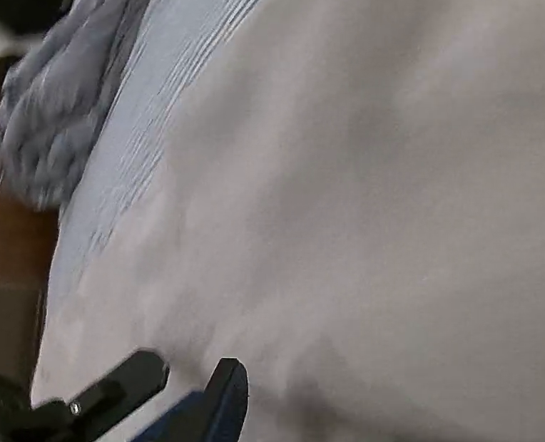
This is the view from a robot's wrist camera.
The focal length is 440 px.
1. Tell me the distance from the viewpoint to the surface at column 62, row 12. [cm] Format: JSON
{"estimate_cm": 192.0}
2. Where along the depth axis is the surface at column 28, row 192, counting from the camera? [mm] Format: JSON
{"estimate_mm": 1244}
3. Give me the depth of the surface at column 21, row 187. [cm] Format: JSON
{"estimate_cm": 122.5}
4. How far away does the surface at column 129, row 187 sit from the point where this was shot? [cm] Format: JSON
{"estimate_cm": 53.0}
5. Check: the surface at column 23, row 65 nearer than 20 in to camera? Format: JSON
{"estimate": false}
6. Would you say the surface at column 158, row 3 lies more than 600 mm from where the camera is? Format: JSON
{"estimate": true}
